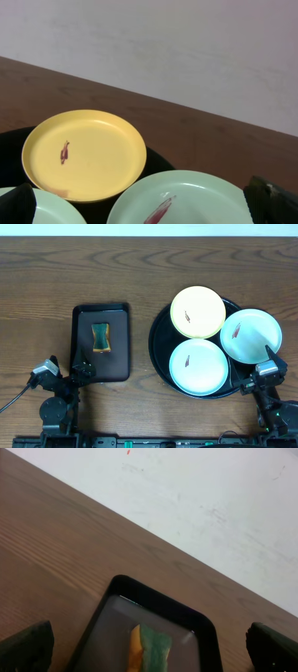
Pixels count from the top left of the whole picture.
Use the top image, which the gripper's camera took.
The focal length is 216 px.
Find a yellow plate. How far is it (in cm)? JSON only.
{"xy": [84, 154], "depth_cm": 34.3}
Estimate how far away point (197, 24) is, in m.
0.52
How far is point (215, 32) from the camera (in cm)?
51.3
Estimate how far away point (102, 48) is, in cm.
60.4
